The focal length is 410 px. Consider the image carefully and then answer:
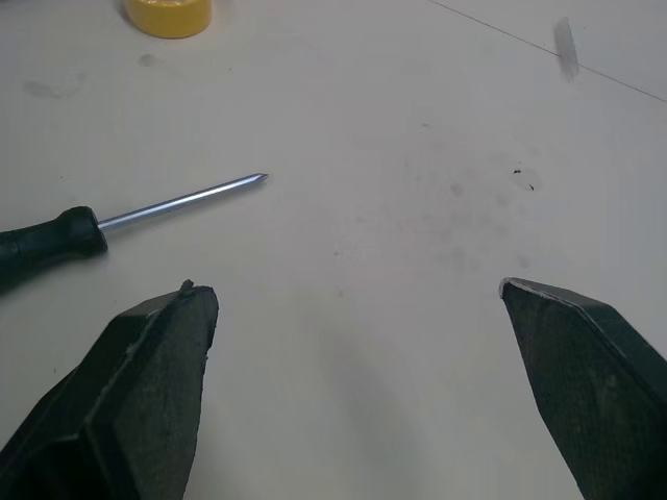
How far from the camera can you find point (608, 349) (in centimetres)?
6.3

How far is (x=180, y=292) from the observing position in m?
0.086

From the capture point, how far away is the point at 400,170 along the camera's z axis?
0.671 feet

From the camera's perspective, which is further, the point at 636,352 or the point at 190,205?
the point at 190,205

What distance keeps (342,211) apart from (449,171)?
0.064 metres

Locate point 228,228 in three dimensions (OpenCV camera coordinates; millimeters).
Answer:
(-44, -8, 174)

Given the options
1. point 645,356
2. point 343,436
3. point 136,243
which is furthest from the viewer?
point 136,243

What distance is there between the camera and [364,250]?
0.181 metres

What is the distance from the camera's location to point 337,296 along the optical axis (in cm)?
16.8

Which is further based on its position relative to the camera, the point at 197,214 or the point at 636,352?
the point at 197,214

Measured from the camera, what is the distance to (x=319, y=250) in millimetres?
177

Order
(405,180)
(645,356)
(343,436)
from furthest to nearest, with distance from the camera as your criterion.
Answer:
(405,180), (343,436), (645,356)

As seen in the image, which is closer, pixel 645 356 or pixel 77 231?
pixel 645 356

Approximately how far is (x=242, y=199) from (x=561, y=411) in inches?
5.70

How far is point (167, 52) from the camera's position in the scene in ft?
0.706

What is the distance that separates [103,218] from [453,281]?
0.151 m

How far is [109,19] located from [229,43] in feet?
0.211

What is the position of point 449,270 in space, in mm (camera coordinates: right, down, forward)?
(53, 10, 183)

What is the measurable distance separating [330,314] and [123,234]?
0.296 ft

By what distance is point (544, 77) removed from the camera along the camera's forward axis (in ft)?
0.837

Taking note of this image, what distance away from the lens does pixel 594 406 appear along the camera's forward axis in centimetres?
6.5

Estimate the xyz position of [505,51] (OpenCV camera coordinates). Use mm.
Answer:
(113, -127, 261)
